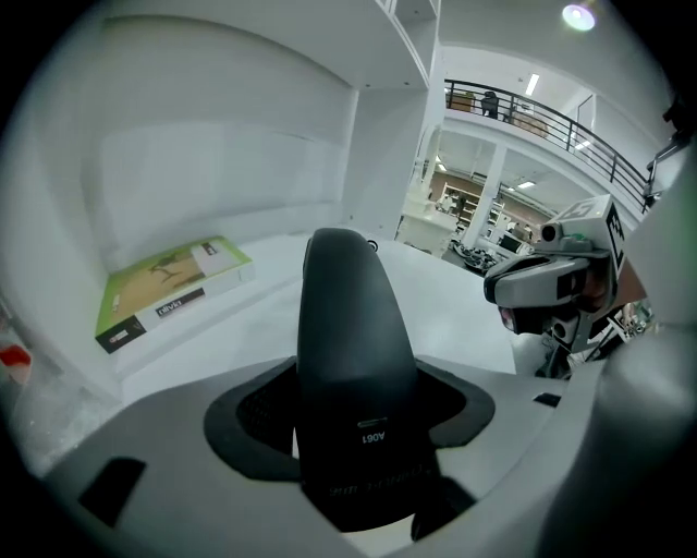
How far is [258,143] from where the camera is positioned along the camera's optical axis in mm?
270

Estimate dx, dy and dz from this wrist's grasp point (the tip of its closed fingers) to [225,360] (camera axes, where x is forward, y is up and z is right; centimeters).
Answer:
(3.1, -3.4, -13.9)

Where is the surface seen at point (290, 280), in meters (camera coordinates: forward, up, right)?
(0.267, -0.004, -0.099)

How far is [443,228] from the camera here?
1014mm

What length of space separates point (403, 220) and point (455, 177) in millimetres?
4213

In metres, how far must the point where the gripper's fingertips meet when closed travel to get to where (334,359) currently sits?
0.04

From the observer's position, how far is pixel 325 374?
0.07 m

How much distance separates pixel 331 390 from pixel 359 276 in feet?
0.22

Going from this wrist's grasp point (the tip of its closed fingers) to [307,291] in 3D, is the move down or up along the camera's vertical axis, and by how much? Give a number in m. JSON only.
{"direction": "up", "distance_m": 0.045}

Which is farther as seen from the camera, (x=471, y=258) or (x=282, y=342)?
(x=471, y=258)

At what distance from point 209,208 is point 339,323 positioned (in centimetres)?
35.9

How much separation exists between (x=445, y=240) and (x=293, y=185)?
104.4 cm

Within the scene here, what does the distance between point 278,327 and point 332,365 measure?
14.3cm

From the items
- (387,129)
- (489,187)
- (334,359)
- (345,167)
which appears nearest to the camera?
(334,359)

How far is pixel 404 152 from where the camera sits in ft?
1.33

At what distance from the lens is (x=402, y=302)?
271 millimetres

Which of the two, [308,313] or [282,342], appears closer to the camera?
[308,313]

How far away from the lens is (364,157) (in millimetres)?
474

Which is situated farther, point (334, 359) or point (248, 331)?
point (248, 331)

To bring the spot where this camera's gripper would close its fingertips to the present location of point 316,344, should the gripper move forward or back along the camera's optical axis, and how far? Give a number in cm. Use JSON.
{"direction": "back", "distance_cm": 3.0}

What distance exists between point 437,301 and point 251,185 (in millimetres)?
459

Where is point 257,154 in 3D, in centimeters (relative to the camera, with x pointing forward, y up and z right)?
(28.2, 27.1, -20.0)

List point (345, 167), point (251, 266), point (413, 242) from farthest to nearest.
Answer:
point (413, 242) → point (345, 167) → point (251, 266)

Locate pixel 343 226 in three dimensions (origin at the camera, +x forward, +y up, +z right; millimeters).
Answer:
(595, 194, -21)

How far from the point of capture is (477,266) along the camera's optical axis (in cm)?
213.2

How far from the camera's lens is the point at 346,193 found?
56.4 centimetres

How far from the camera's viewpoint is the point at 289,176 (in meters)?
0.37
